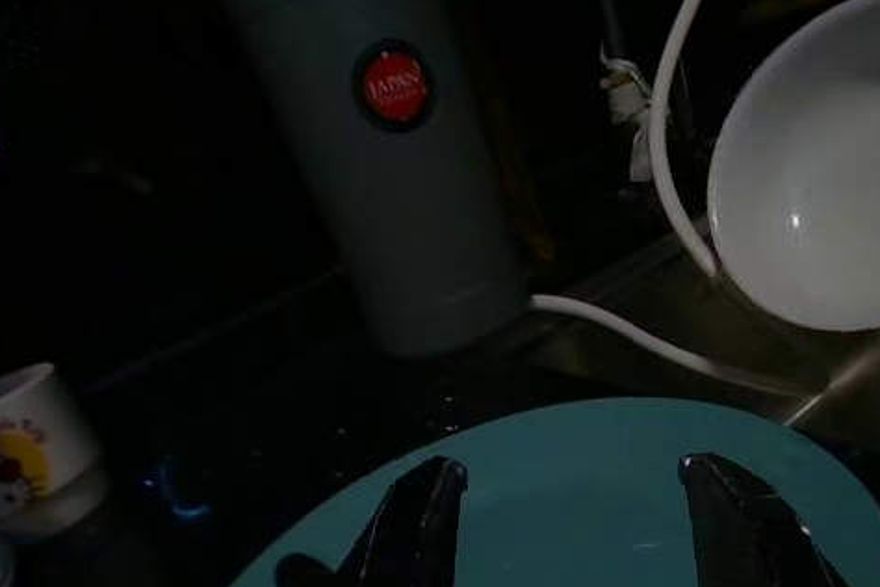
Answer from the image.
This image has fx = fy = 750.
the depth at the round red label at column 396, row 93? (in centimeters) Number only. 41.1
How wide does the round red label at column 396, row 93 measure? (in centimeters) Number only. 3.7
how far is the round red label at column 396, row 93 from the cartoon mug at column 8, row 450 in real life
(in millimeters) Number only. 280
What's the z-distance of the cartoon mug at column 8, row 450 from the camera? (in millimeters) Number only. 386
